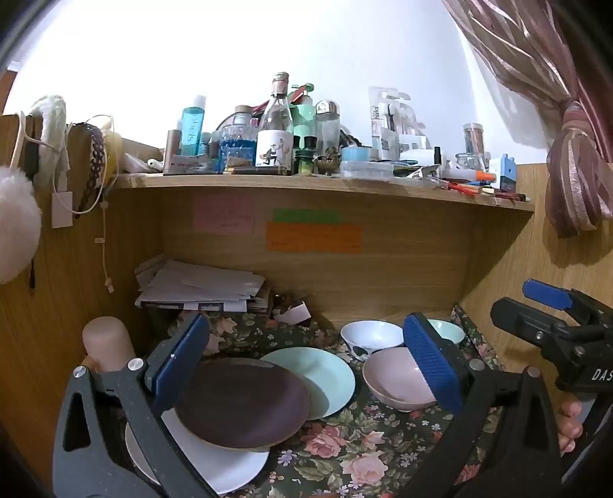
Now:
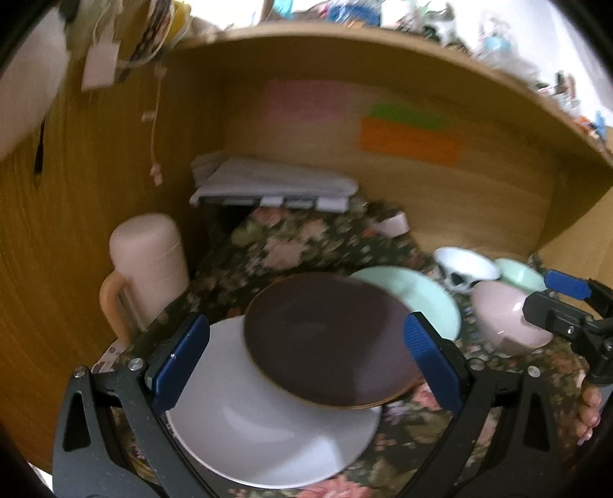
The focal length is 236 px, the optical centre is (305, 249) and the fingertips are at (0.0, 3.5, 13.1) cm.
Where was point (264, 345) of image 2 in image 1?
[191, 412]
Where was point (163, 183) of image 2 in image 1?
[115, 290]
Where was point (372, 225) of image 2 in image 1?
[275, 316]
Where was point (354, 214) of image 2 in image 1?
[257, 311]
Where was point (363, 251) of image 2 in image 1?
[269, 338]
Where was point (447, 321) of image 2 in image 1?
[343, 390]
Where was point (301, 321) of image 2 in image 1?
[217, 393]
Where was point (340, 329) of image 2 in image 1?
[246, 398]
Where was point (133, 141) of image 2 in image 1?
[91, 261]
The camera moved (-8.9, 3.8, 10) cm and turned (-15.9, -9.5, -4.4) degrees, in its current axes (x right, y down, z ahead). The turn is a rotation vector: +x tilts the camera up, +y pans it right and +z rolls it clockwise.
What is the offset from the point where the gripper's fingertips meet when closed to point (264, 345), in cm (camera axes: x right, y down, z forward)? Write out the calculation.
Match in image 1: (191, 412)
Lens distortion: too large to triangulate
Depth ≈ 21.5 cm
Right of the camera ≈ -4.0 cm
Down from the camera ≈ 9.5 cm
From the fingertips = (right, down, depth) − fingertips = (-4.0, 9.5, 21.5) − (0.0, 3.5, 13.1) = (-4.0, 6.0, 8.4) cm
Between the fingers? no
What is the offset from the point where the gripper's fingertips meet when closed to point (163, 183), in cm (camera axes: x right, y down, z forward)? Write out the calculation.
Match in image 1: (115, 290)
Lens distortion: too large to triangulate
Depth ≈ 24.9 cm
Right of the camera ≈ -17.8 cm
Down from the camera ≈ -8.3 cm
From the fingertips = (right, down, depth) − fingertips = (-17.8, -8.3, 24.9) − (0.0, 3.5, 13.1) = (-17.8, -11.8, 11.8) cm
Between the fingers? no
